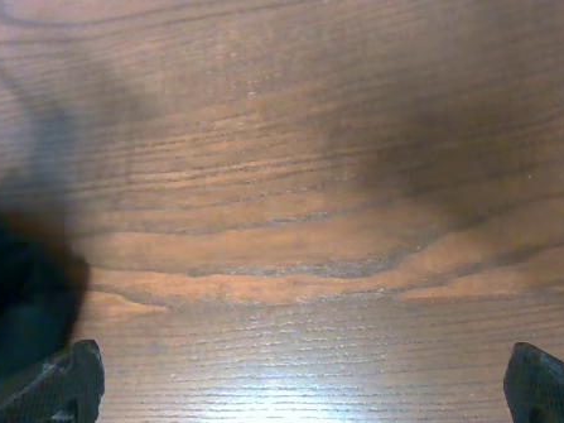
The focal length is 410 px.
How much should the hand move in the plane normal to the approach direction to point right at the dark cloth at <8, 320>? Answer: left by 17.8 centimeters; down by 8.1 centimeters
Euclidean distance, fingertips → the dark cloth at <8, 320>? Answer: roughly 23.2 centimeters
